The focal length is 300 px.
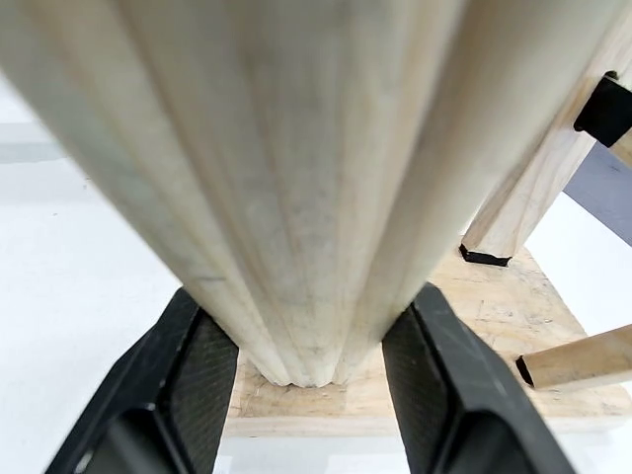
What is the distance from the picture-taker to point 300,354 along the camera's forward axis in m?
0.082

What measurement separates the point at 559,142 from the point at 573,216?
7.42 inches

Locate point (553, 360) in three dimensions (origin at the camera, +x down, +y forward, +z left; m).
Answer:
(0.050, 0.142, -0.114)

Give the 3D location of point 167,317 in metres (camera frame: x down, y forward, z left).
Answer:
(0.013, 0.065, 0.031)

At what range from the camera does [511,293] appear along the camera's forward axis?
19.5 centimetres

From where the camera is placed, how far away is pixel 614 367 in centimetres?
12.0

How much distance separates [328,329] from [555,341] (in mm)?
173

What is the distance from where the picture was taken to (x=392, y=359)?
0.242ft

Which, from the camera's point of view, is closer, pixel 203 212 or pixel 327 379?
pixel 203 212

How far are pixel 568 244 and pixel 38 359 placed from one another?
1.272ft

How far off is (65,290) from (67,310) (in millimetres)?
14

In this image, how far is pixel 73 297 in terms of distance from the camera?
166mm

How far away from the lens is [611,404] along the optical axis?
5.96 inches

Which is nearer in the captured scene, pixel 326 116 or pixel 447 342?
pixel 326 116

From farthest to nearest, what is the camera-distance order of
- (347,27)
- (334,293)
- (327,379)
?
(327,379) → (334,293) → (347,27)

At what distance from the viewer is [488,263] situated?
0.698ft

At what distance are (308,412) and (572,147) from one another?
199mm

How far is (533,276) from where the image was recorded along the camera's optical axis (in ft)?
0.692

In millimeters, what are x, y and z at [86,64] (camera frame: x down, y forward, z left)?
(-19, 30, 23)

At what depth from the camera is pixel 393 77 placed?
0.032 m

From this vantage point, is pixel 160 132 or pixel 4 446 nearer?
pixel 160 132

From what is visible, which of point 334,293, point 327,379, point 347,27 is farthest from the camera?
point 327,379

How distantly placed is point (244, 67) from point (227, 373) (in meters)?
0.068
